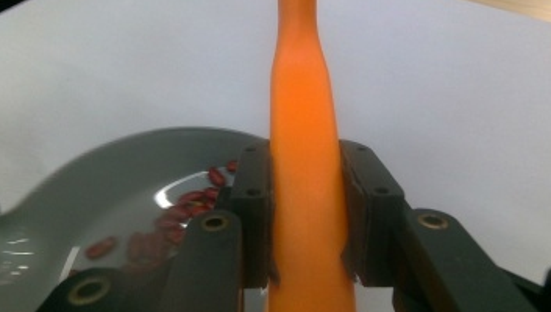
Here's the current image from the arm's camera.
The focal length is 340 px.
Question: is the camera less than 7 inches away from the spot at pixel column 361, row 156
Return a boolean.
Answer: true

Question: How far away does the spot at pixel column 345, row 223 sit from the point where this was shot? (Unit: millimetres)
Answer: around 89 millimetres

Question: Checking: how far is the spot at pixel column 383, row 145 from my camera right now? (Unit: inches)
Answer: around 8.9 inches

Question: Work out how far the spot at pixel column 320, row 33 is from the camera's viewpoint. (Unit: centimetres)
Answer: around 30.2 centimetres

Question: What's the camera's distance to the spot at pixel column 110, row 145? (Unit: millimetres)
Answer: around 203 millimetres

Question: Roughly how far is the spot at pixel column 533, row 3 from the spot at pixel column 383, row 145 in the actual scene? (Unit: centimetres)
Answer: around 26.5 centimetres

